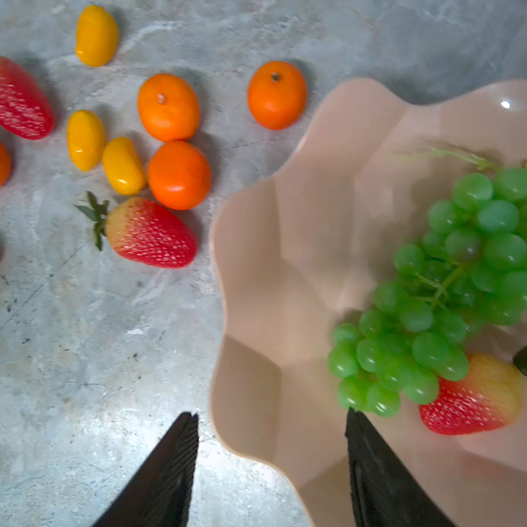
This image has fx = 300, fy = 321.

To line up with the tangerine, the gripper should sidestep left.
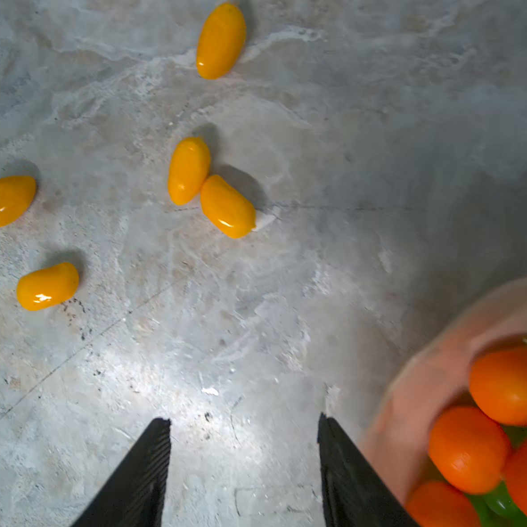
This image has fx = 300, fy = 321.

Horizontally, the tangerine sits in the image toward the right.
